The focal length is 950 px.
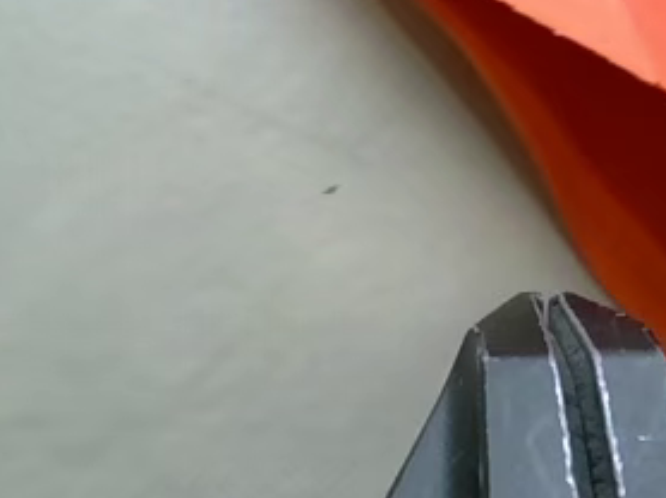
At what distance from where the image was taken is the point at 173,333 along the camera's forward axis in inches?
4.00

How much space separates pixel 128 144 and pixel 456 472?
0.209ft

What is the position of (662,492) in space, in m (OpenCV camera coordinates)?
(0.022, 0.017, 0.061)

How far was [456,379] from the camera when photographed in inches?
2.99

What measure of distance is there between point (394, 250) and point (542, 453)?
48 millimetres

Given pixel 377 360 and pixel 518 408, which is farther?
pixel 377 360

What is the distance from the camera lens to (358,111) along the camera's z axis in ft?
0.40

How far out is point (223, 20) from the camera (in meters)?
0.13

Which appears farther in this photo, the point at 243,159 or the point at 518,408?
the point at 243,159

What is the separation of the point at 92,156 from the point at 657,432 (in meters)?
0.07

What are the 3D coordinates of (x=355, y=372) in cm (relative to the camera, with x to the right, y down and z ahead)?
(0.3, 1.3, 10.2)

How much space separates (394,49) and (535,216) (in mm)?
30

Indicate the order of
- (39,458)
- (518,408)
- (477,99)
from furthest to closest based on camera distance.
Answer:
(477,99) → (39,458) → (518,408)

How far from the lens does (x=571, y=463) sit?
6.4cm

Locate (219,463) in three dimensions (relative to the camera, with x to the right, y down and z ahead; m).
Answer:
(-0.011, 0.021, 0.094)

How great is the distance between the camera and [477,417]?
70mm

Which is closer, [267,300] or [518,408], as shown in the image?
[518,408]

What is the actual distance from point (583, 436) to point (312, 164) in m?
0.06

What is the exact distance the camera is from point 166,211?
11.0cm

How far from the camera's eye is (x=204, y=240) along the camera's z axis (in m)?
0.11

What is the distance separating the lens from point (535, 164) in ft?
0.39

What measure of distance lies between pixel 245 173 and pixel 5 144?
0.03 m

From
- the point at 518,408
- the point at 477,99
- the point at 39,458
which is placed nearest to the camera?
the point at 518,408
